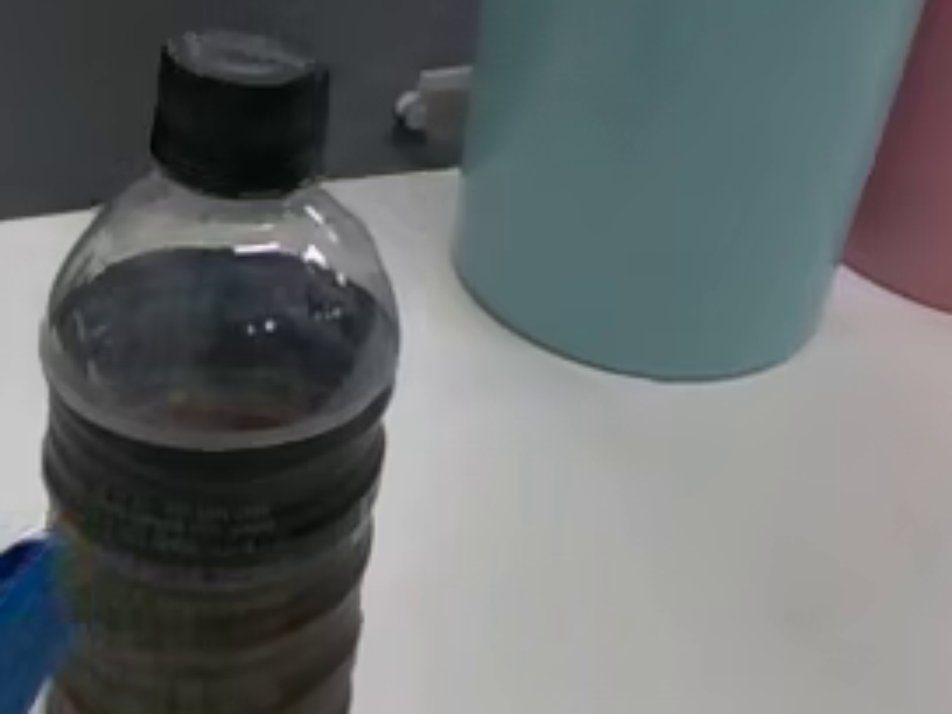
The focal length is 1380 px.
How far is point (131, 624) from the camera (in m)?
0.266
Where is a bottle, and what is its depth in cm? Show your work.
Pixel: (218, 449)
Edge pixels: (43, 444), (383, 444)
Size in the image = 383 − 43 = 340 px
True size ≈ 6.5 cm
Depth = focal length × true size / size in the image = 1380 × 6.5 / 340 = 26.4 cm
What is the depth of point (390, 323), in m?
0.271
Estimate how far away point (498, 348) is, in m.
0.494
